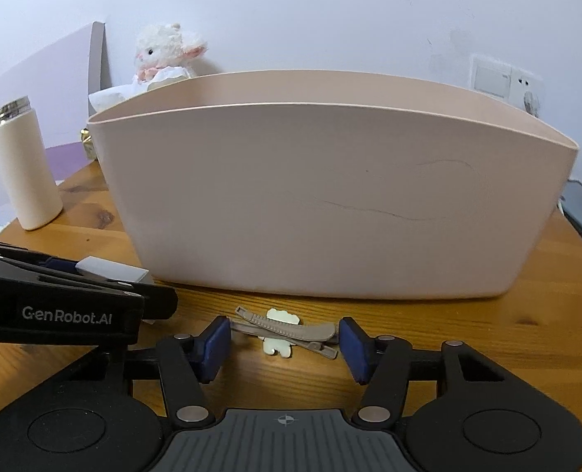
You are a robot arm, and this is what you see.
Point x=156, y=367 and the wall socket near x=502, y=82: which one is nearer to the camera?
point x=156, y=367
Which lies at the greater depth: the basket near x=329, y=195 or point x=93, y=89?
point x=93, y=89
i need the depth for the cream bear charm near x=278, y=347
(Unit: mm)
155mm
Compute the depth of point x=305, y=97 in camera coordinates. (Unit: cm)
28.7cm
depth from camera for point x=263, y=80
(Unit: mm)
281mm
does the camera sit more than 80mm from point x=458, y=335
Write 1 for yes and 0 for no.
1
